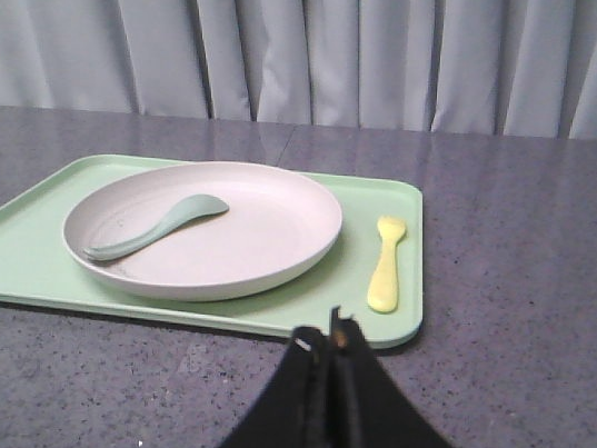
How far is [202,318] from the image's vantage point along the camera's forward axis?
36.6 cm

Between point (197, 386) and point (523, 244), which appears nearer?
point (197, 386)

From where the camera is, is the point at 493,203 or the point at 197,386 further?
the point at 493,203

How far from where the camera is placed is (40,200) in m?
0.549

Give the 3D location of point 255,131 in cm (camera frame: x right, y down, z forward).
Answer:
(-6.0, -12.9, 76.4)

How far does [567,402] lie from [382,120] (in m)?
0.537

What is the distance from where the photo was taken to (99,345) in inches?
14.36

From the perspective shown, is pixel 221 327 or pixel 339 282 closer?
pixel 221 327

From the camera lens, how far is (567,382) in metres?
0.332

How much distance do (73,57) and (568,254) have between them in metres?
0.704

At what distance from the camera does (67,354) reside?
0.357 meters

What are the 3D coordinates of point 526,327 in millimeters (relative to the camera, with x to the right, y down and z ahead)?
(159, 72, 379)

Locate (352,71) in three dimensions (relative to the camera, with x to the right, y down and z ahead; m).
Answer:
(0.076, -0.214, 0.764)

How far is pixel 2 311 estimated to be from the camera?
395mm

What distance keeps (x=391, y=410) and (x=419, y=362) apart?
0.926 feet

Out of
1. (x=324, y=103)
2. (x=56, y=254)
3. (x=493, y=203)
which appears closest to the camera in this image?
(x=56, y=254)

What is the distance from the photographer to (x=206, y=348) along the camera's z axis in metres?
0.361

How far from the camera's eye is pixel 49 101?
2.777ft

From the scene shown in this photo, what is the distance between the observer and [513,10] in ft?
2.300

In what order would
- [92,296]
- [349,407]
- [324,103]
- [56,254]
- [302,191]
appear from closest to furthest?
[349,407], [92,296], [56,254], [302,191], [324,103]

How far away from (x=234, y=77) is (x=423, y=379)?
0.570 metres

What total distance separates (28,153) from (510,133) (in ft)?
2.077

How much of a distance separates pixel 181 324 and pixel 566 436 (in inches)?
9.69
